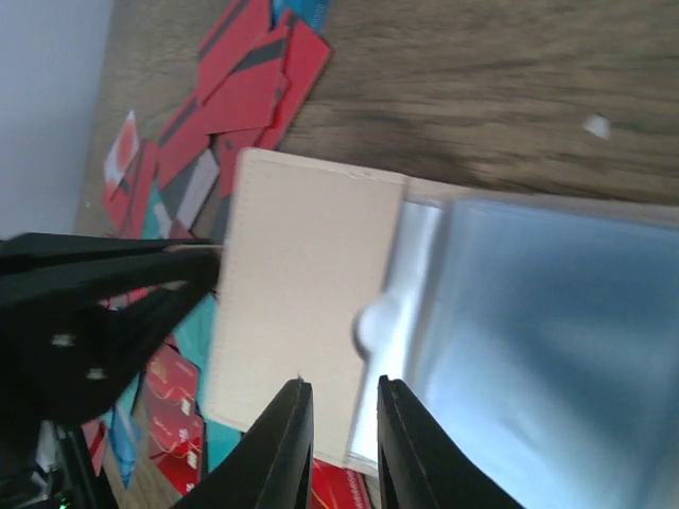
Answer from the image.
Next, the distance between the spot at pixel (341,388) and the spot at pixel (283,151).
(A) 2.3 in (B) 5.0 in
(B)
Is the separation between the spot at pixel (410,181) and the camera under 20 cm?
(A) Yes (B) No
(A)
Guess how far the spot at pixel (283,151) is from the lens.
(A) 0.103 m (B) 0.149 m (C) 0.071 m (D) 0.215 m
(D)
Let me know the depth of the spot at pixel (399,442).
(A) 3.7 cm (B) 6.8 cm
(B)
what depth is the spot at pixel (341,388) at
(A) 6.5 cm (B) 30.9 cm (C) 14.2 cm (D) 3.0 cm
(C)
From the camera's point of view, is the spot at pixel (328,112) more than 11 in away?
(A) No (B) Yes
(A)
